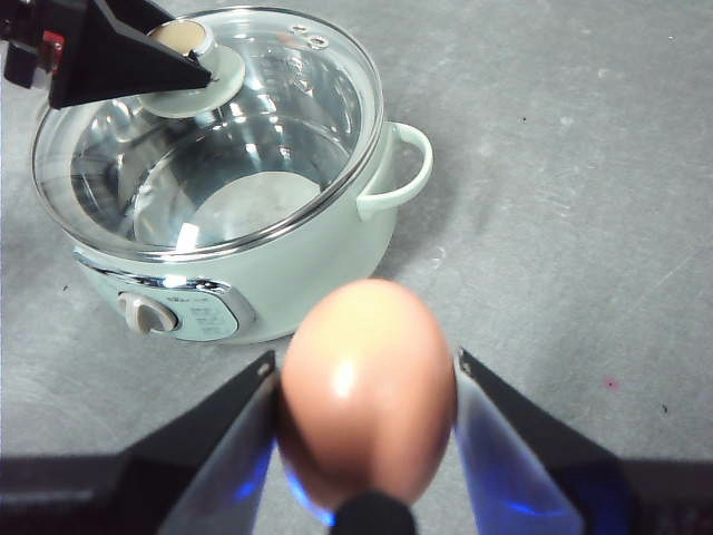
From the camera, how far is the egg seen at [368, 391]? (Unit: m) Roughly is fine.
Roughly 0.10 meters.

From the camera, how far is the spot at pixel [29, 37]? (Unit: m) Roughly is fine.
Roughly 0.25 meters.

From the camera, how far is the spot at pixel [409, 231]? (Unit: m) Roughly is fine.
Roughly 0.45 meters.

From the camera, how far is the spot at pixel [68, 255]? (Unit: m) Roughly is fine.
Roughly 0.47 meters.

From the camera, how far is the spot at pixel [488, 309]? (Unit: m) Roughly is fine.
Roughly 0.40 meters.

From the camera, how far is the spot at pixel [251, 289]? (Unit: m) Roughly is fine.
Roughly 0.31 meters.

